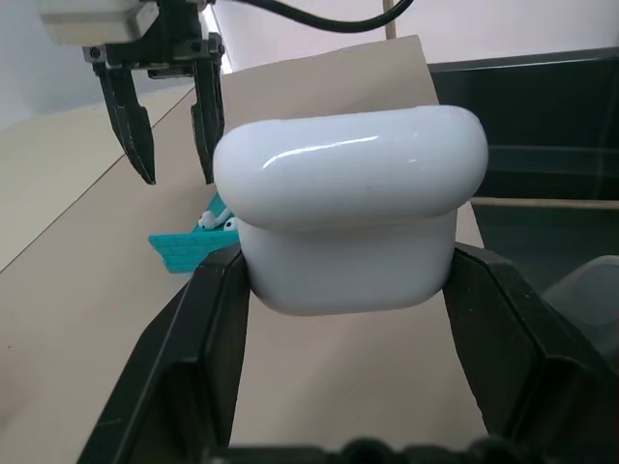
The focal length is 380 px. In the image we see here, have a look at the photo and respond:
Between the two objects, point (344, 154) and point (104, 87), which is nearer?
point (344, 154)

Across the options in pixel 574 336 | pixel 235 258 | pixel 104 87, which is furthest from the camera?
pixel 104 87

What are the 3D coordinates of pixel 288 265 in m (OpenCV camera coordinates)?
(-0.005, 0.007, 0.085)

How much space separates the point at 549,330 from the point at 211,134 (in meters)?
0.20

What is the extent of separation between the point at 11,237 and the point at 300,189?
41.7 centimetres

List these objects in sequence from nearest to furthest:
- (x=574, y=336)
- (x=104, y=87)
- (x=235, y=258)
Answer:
(x=574, y=336) → (x=235, y=258) → (x=104, y=87)

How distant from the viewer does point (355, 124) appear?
0.228ft

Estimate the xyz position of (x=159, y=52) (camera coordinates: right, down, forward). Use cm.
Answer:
(-8.3, -10.0, 20.7)

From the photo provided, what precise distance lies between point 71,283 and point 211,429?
10.58 inches

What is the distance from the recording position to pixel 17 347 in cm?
24.1

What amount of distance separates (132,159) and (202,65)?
0.07 meters

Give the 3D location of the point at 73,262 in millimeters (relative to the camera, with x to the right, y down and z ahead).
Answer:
(-192, 23, 306)

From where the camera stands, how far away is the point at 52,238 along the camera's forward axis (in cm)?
34.6

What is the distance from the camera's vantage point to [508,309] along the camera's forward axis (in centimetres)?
6.6

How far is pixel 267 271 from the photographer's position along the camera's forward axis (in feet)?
0.28

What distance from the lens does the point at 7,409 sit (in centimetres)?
20.4

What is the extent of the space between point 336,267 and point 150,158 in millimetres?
189

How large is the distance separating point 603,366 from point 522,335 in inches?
0.44

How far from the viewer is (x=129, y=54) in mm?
205

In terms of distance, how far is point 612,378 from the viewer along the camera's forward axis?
0.06m

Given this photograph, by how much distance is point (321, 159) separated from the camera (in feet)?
0.22

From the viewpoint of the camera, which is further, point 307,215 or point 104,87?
point 104,87
